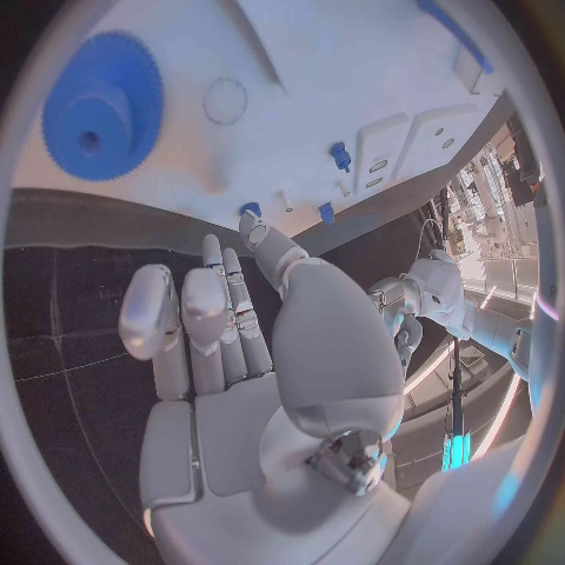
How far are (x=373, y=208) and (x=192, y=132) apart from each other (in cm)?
38.7

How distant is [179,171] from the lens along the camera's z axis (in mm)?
89

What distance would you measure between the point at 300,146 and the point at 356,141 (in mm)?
58

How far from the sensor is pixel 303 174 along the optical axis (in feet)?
0.484

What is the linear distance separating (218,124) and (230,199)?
0.076 metres

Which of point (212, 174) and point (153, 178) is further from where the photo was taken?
point (212, 174)

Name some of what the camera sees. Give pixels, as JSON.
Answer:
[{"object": "blue toothed gear", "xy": [104, 110]}]

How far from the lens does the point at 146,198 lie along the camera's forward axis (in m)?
0.093

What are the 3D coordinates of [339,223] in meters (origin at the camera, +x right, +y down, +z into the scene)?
(0.145, -0.110, 0.344)

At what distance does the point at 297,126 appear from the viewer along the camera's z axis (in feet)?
0.300

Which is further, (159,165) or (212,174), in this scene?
(212,174)

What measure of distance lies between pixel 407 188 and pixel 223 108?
0.382 m

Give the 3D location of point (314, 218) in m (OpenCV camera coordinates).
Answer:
(0.067, -0.091, 0.271)

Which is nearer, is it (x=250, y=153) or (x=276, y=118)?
(x=276, y=118)

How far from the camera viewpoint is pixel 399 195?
0.941ft

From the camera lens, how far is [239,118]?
2.89 inches

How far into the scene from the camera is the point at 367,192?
217mm

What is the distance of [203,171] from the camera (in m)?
0.100
